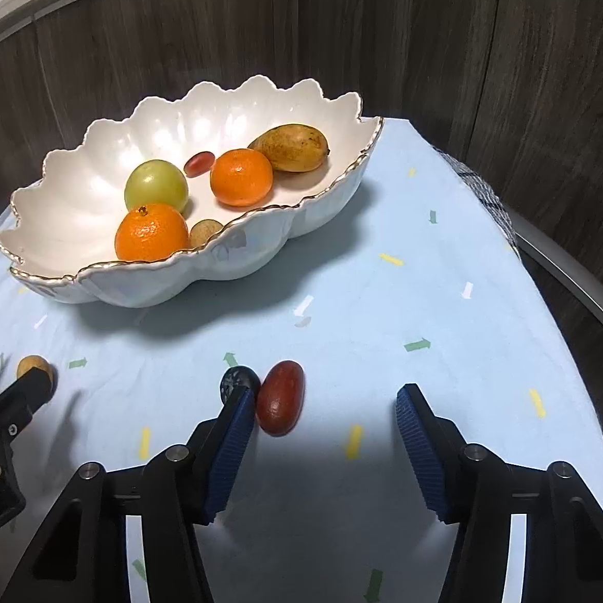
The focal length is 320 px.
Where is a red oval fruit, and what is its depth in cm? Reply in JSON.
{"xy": [280, 397], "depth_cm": 12.6}
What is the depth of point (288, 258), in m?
0.193
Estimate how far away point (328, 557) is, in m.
0.096
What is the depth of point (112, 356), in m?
0.150
